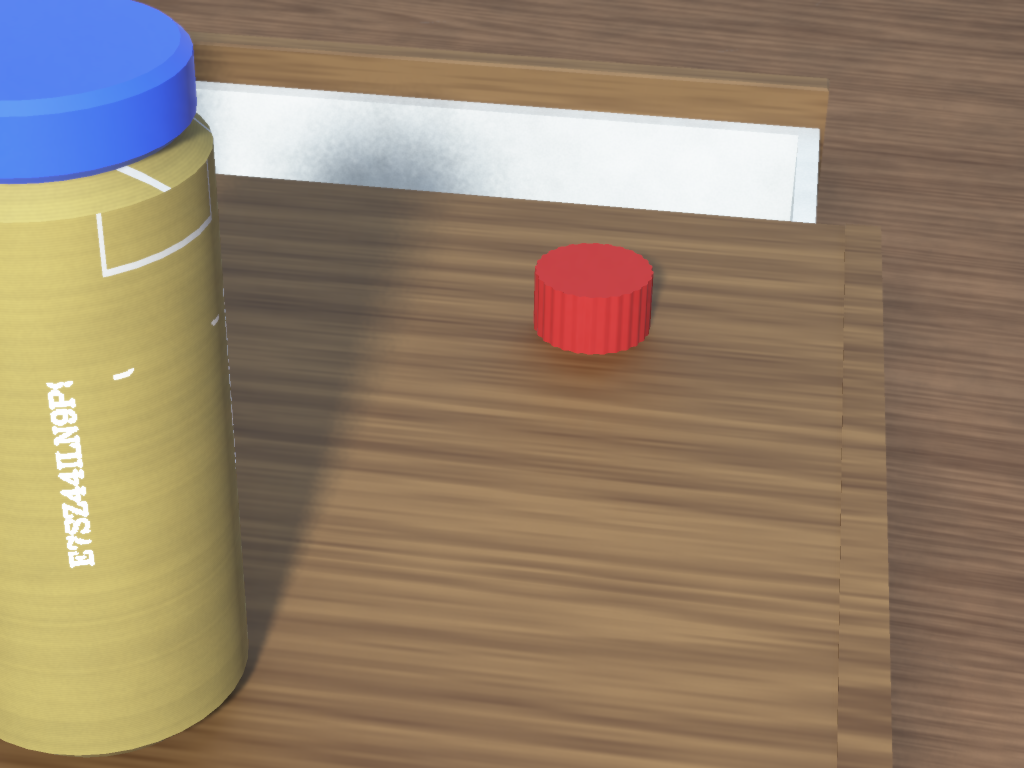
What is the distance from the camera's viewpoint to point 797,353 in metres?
0.533

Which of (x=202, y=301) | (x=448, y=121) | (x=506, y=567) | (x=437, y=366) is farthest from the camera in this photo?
(x=448, y=121)

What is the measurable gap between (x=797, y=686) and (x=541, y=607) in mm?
61

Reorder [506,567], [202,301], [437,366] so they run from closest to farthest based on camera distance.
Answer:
1. [202,301]
2. [506,567]
3. [437,366]

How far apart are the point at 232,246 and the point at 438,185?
200mm

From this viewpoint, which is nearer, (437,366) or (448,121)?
(437,366)

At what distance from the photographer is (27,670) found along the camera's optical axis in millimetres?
370

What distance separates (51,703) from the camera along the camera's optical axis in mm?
373

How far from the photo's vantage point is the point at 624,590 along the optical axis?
0.439 m

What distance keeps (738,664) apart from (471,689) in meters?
0.059

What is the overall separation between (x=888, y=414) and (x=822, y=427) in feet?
2.749

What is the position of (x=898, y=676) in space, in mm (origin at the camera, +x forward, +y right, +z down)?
(1079, 218, 165)

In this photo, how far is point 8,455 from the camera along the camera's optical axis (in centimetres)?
34.3

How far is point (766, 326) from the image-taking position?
546 mm

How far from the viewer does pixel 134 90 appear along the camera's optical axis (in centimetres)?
32.0

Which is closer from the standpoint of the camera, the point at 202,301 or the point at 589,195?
the point at 202,301

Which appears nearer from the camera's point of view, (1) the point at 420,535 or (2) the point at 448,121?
(1) the point at 420,535

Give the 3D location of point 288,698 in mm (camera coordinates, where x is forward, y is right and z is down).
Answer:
(404, -47, 67)

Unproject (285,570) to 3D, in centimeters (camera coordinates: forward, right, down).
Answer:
(44.3, -5.3, 4.3)

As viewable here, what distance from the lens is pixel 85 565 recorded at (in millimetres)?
356

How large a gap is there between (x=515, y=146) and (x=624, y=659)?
0.374 meters

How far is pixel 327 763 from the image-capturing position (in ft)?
1.271

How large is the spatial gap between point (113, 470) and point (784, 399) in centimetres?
21.9
